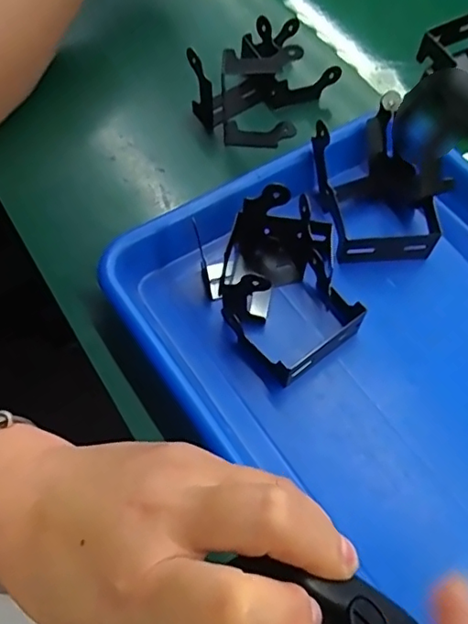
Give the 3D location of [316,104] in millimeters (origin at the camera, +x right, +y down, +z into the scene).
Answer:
(64, -162, 449)

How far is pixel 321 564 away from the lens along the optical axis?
0.586ft

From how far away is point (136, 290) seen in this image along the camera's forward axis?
34.4cm

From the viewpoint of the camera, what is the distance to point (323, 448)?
1.002 feet

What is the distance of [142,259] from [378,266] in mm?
148

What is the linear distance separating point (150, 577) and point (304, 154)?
28.8cm

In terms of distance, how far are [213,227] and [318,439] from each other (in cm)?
14.8

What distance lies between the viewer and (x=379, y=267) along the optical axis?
359 mm

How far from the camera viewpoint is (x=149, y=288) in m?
0.354

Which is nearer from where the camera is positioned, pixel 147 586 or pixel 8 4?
pixel 147 586

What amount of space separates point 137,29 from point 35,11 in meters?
0.125

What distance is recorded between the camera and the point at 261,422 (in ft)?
1.031

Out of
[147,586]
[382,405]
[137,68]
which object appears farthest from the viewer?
[137,68]

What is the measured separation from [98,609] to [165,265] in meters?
0.220

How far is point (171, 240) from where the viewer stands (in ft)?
1.157

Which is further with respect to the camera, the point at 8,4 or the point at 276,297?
the point at 8,4

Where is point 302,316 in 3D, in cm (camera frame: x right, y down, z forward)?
(4.2, 0.3, 34.5)

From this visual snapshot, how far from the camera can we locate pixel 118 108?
46.5 centimetres

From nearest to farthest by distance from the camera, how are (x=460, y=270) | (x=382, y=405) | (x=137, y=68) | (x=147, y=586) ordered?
(x=147, y=586), (x=382, y=405), (x=460, y=270), (x=137, y=68)

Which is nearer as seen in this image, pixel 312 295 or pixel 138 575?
pixel 138 575

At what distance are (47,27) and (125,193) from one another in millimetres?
138

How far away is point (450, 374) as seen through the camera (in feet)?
1.102

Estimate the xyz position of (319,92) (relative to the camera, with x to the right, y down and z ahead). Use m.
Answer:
(0.066, -0.169, 0.442)
